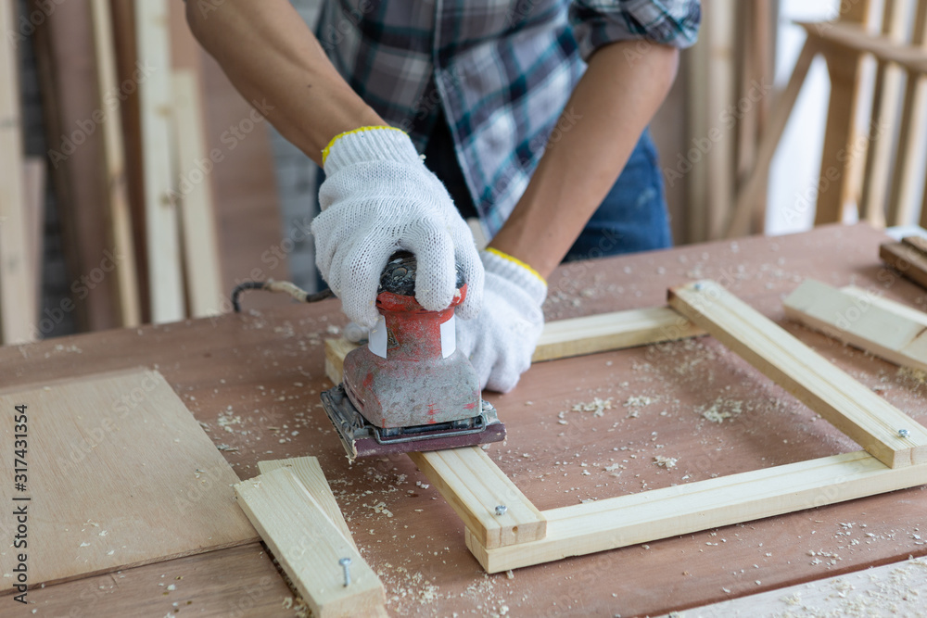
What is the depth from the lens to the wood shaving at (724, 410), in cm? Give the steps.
Opposite edges: (703, 416), (741, 401)
Real span parallel to the image plane ≈ 3.0 cm
Span in the image = √((741 - 703)² + (416 - 401)²) = 41 px
Focal length ≈ 2250 px
Distance from the camera = focal length × real span / span in the image = 2250 × 3.0 / 41 = 164.6 cm
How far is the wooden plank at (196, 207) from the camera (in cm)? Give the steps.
Opposite edges: (185, 68), (207, 315)
Real span parallel to the image plane ≈ 32.5 cm
Span in the image = √((207 - 185)² + (315 - 68)²) = 248 px
Distance from the camera = focal length × real span / span in the image = 2250 × 32.5 / 248 = 294.9 cm
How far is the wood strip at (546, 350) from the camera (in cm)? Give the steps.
Opposite edges: (324, 361), (692, 323)
Real span parallel to the image plane ≈ 28.8 cm
Span in the image = √((692 - 324)² + (361 - 323)²) = 370 px
Distance from the camera = focal length × real span / span in the image = 2250 × 28.8 / 370 = 175.1 cm
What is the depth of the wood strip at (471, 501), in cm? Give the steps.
Opposite edges: (409, 454), (544, 536)
Real span parallel to the image plane ≈ 10.6 cm
Span in the image = √((544 - 409)² + (536 - 454)²) = 158 px
Distance from the camera = focal length × real span / span in the image = 2250 × 10.6 / 158 = 150.9 cm
